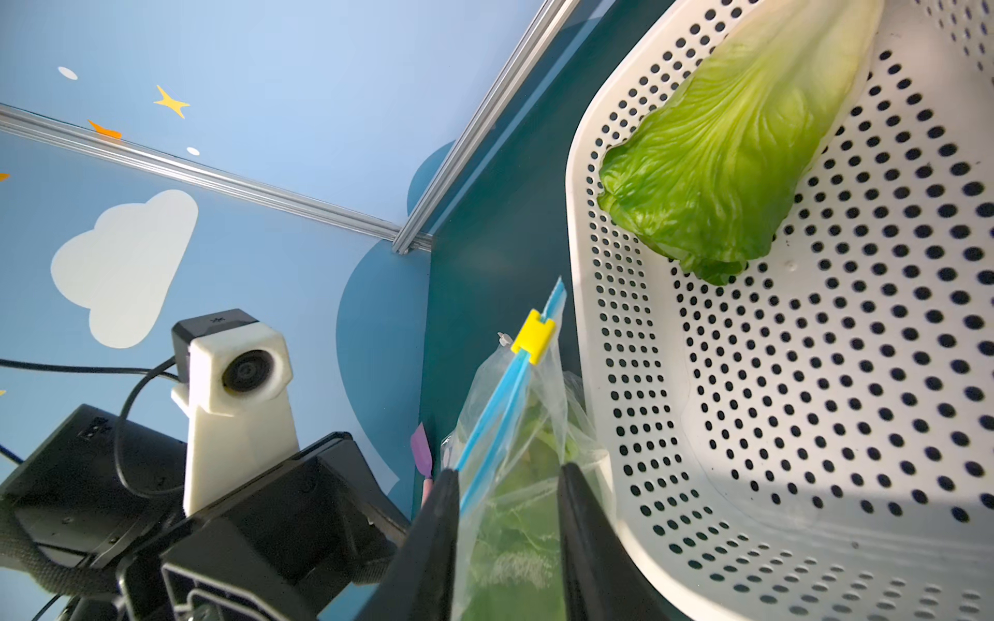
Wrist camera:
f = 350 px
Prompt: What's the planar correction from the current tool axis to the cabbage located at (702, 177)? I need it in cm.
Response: 11.4 centimeters to the right and 5.3 centimeters up.

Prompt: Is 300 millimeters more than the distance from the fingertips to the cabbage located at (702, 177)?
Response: Yep.

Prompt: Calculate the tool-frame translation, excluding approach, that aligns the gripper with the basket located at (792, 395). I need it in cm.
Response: 18.4 centimeters to the right and 6.7 centimeters down.

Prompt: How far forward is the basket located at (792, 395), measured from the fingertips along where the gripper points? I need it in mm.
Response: About 112 millimeters.

